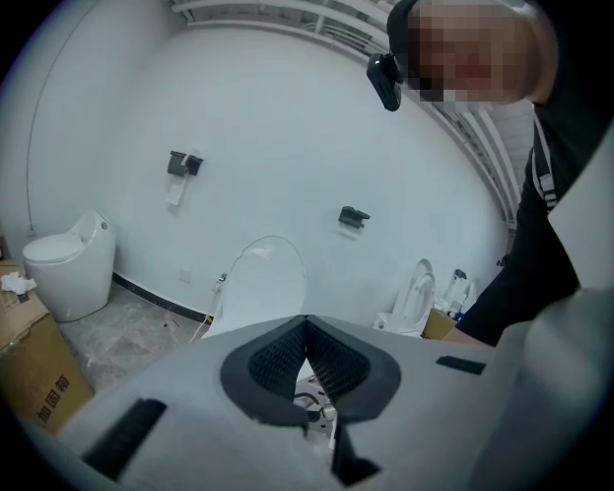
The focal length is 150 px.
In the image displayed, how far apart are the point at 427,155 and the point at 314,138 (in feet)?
3.608

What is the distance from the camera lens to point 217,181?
30.82 inches

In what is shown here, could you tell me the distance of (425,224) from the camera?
1143 millimetres

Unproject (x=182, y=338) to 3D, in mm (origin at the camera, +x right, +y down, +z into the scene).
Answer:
(-803, 613, 705)

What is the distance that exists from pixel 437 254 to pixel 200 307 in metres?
2.147

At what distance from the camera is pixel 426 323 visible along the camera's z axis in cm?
93.7

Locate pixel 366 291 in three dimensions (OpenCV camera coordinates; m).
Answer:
(0.472, 0.367, 1.121)

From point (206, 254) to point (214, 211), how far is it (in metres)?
0.282

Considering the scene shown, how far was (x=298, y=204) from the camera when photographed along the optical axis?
0.908 metres

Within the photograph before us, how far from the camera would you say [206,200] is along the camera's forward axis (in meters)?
0.790

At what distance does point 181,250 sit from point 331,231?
1011 mm

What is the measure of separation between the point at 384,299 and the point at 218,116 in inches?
73.64

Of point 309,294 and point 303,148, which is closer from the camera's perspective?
point 303,148

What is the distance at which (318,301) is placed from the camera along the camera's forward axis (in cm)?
105.5

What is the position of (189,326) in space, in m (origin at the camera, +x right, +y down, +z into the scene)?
(-0.830, 0.585, 0.818)

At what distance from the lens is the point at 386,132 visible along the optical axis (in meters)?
0.933

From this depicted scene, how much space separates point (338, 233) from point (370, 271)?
409 millimetres

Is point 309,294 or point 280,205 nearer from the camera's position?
point 280,205

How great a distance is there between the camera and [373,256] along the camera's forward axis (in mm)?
1079

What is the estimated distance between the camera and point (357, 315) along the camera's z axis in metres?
1.149

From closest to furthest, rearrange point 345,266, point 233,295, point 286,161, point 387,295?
point 233,295 → point 286,161 → point 345,266 → point 387,295

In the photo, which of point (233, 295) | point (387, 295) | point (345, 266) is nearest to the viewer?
point (233, 295)
